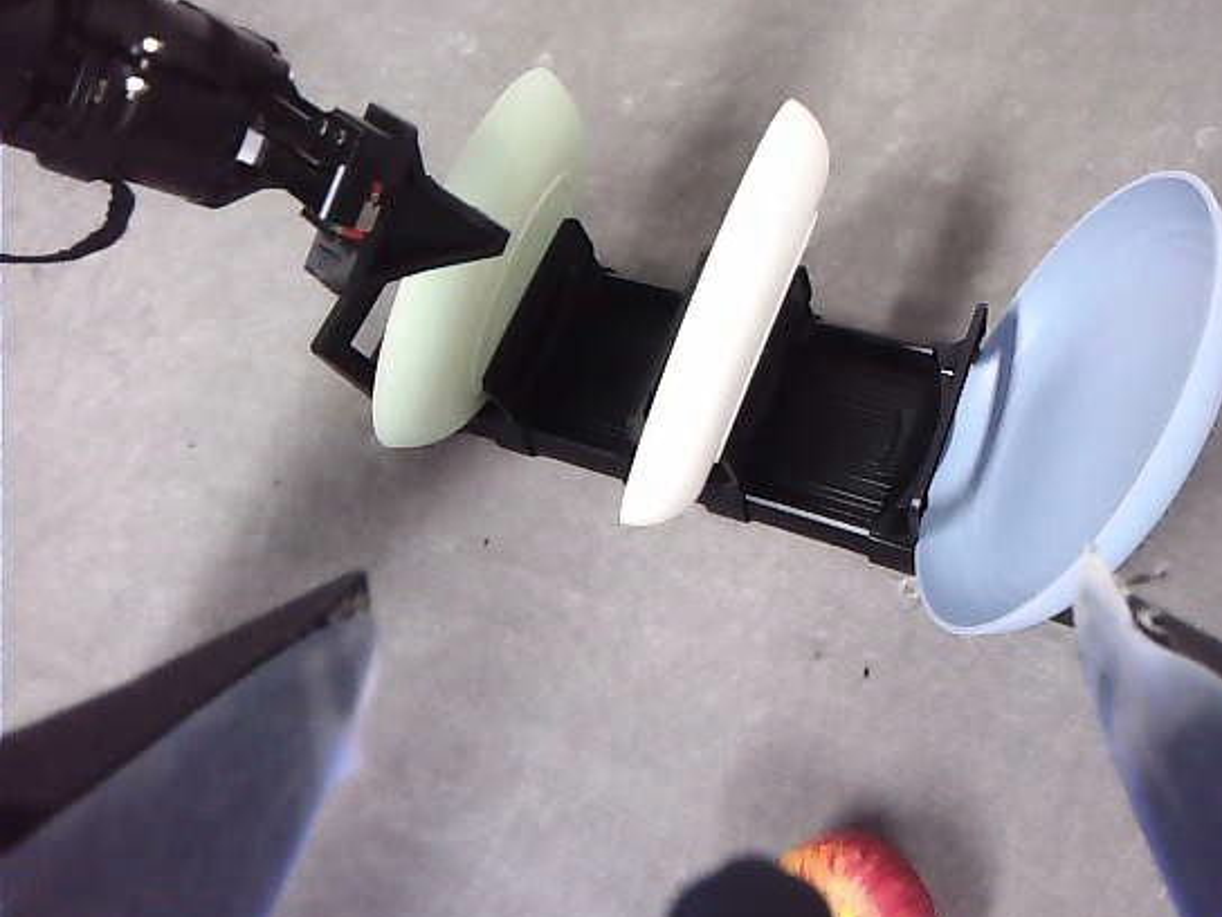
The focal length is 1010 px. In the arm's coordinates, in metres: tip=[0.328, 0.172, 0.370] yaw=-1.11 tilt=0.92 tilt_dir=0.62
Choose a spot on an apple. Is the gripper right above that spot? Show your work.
Apple: pixel (881, 904)
Where the gripper would land: (890, 862)
Gap right in the image ≈ -0.004 m
Gap up in the image ≈ -0.013 m
Image right, in the arm's axes = (cos(yaw), sin(yaw)) = (cos(-1.11), sin(-1.11)) = (0.445, -0.896)
Image up, in the arm's axes = (-sin(yaw), cos(yaw)) = (0.896, 0.445)
Move = gap right × image right + gap up × image up = -0.004 × (0.445, -0.896) + (-0.013) × (0.896, 0.445) = (-0.013, -0.002) m
Goal = tip + move = (0.328, 0.172) + (-0.013, -0.002) = (0.315, 0.170) m
Distance to move = √((-0.013)² + (-0.002)²) = 0.013 m
Lined up (within 0.02 m)? 0.013 < 0.02, so yes
